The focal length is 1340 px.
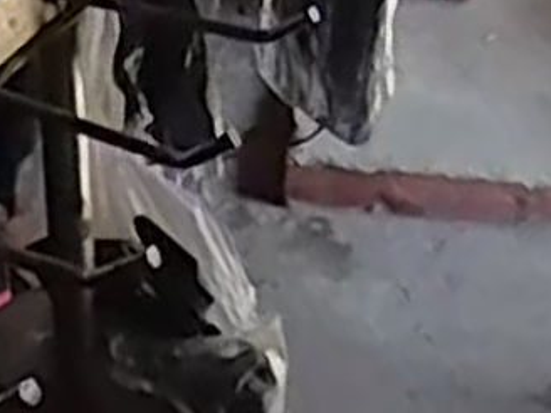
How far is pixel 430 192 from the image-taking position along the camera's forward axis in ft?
9.42

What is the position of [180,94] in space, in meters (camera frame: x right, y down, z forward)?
(-0.055, -0.065, 0.776)

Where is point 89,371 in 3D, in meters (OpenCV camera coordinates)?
(-0.081, 0.072, 0.589)

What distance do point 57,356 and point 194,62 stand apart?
9.21 inches

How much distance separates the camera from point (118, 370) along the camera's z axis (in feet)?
1.92

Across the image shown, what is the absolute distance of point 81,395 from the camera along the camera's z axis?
59.7cm

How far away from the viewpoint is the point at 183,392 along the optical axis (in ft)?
1.96

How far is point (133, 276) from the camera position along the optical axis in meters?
0.58

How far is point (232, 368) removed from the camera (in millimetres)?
599

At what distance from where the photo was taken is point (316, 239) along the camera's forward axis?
2.88 meters

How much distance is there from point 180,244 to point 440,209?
2.33 m

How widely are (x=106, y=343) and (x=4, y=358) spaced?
5.4cm

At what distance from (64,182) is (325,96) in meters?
0.29

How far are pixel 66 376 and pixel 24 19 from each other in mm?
190

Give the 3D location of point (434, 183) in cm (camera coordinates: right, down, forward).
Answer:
(33.8, -4.9, 286.1)

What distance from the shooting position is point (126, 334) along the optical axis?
584mm

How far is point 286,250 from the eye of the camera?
2.87m

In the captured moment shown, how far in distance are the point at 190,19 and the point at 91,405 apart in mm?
250
